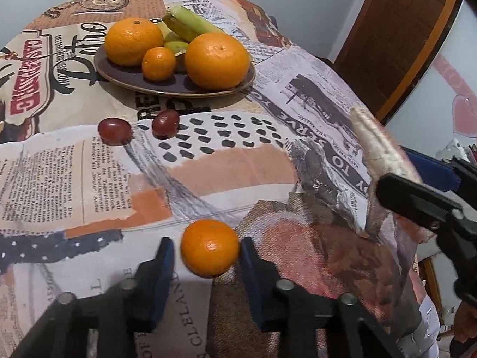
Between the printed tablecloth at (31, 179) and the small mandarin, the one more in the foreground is the small mandarin.
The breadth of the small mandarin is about 3cm.
